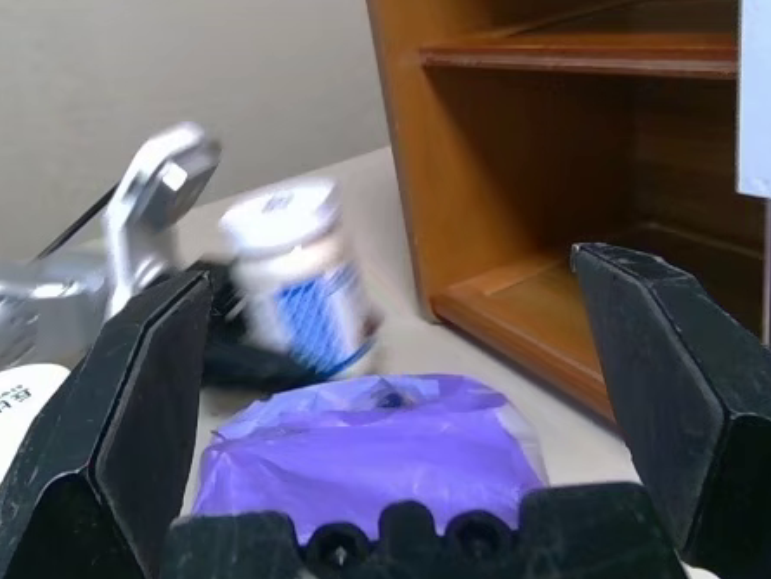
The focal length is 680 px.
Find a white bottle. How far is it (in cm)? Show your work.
Pixel: (298, 279)
Endpoints: (247, 301), (356, 269)
Size in pixels = √((356 - 247)² + (301 - 269)²) = 114 px
Actual size ≈ 5.6 cm
Distance from the camera = focal length · actual size / size in pixels = 680 · 5.6 / 114 = 33.4 cm
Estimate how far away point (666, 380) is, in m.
0.078
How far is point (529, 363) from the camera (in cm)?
32.8
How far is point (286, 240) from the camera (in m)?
0.310
